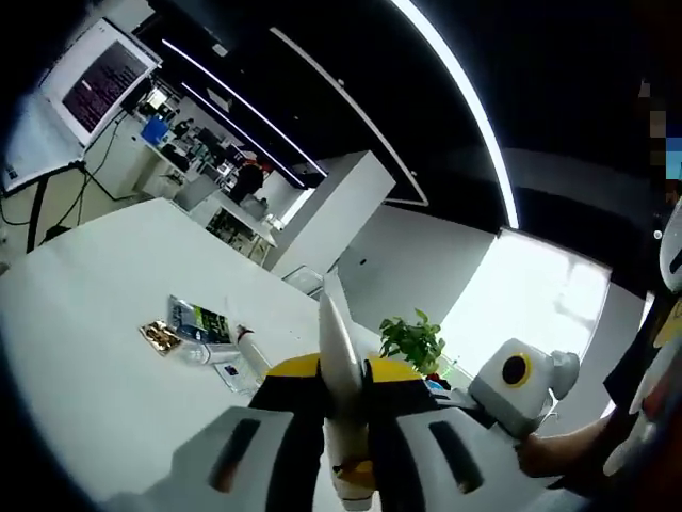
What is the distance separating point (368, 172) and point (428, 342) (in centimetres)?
266.7

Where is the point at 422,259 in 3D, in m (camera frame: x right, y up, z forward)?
(1.136, -0.065, 3.170)

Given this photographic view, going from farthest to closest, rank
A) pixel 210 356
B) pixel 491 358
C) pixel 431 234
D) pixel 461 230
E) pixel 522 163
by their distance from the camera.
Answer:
pixel 431 234, pixel 461 230, pixel 522 163, pixel 210 356, pixel 491 358

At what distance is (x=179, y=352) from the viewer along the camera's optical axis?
275mm

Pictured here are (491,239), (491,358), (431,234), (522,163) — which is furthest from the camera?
(431,234)

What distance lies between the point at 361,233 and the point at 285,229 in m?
1.666

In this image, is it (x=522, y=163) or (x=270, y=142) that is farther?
(x=270, y=142)

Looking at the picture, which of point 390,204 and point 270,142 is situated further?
point 270,142

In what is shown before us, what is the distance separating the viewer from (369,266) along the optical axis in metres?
3.775

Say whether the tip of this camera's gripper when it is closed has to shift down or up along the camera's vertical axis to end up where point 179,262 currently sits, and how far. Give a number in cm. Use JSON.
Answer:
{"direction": "up", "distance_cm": 2.8}

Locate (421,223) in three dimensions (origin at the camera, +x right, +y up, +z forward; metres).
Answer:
(1.272, 0.530, 3.578)

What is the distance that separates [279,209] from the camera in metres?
5.775

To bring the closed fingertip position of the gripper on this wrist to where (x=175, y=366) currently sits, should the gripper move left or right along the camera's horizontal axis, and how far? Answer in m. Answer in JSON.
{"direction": "left", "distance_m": 0.262}

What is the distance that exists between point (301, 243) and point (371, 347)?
203.7 centimetres

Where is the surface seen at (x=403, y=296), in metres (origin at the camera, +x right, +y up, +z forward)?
(0.816, -0.570, 3.050)

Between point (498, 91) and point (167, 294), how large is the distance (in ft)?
7.723

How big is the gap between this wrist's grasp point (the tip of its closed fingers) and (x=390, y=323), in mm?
1088

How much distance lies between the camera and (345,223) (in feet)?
10.564

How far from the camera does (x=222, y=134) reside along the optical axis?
5.021 metres

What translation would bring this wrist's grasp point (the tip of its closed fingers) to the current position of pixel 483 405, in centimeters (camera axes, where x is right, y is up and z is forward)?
(11.7, -7.4, 0.4)

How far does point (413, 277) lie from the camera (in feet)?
10.152

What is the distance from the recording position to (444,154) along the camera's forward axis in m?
2.396

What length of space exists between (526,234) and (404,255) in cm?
190.5

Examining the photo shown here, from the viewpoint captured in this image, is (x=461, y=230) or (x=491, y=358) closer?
(x=491, y=358)

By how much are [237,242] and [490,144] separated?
3697mm

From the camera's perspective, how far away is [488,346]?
6.376 feet

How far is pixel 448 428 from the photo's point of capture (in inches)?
1.83
